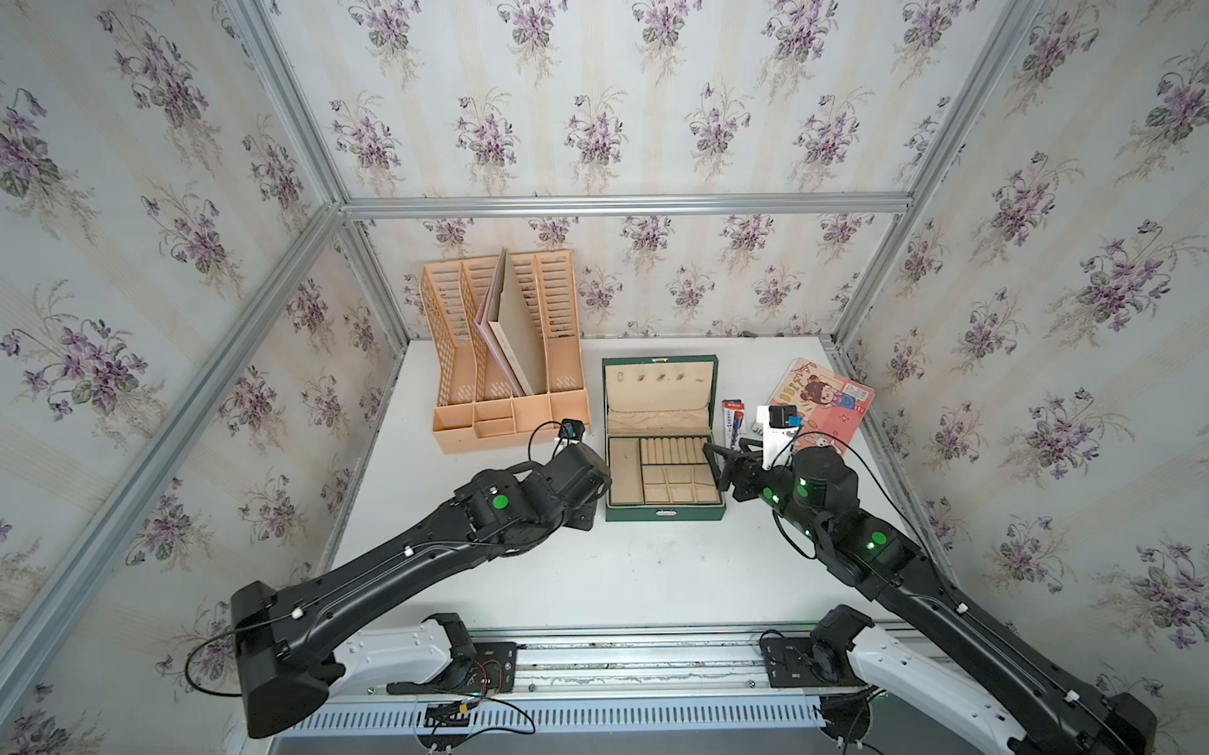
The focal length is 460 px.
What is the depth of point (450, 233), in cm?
104.7
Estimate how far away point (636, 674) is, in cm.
74.2
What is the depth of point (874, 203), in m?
0.962
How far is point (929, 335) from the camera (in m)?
0.970
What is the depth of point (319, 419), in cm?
92.5
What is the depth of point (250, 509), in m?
0.744
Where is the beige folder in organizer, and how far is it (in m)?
(511, 327), 1.011 m
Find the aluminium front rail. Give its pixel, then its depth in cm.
(588, 663), 76.2 cm
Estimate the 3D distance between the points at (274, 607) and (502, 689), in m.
0.446
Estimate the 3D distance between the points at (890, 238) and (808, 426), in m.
0.458
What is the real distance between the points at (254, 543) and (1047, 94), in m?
1.452
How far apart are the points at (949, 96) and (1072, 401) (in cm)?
57.5
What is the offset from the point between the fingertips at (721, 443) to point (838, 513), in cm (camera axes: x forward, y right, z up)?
-20.7, 8.4, -5.3
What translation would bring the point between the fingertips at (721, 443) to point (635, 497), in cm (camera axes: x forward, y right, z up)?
15.2, -13.2, -12.6
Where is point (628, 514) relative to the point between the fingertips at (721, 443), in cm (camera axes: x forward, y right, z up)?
14.0, -14.6, -15.6
